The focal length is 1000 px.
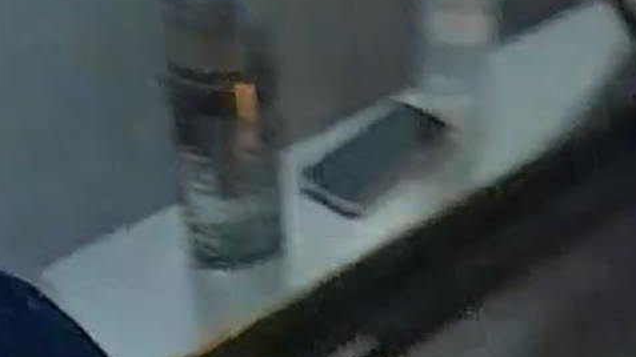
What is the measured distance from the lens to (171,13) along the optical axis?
0.733 m

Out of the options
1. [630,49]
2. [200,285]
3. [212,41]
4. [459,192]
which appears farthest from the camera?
[630,49]

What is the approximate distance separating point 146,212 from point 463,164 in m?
0.324

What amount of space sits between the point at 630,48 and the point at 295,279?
0.491m

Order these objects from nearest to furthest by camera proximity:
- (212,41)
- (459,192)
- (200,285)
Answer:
(212,41), (200,285), (459,192)

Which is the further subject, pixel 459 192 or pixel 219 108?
pixel 459 192

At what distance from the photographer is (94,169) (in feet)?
2.790

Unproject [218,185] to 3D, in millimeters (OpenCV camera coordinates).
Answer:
(-82, 6, 830)

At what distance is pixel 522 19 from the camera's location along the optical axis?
1.114m

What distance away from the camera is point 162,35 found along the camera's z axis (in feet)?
2.436

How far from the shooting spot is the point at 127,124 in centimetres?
81.4

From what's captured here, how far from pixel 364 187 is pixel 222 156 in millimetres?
191

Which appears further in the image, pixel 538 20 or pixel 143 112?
pixel 538 20

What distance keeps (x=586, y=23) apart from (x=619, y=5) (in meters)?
0.041

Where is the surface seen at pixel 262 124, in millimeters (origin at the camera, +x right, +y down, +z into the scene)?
(-43, -42, 773)

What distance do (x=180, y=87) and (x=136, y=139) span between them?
0.078 meters

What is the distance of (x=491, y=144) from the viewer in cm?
101.2

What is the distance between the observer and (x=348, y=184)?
953 millimetres

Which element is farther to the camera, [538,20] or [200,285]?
[538,20]

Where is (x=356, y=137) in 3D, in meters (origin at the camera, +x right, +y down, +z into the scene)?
(0.039, -0.041, 0.997)

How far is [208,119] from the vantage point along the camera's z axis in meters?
0.786

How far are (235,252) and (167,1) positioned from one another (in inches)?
9.31

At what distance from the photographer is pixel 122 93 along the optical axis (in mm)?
793
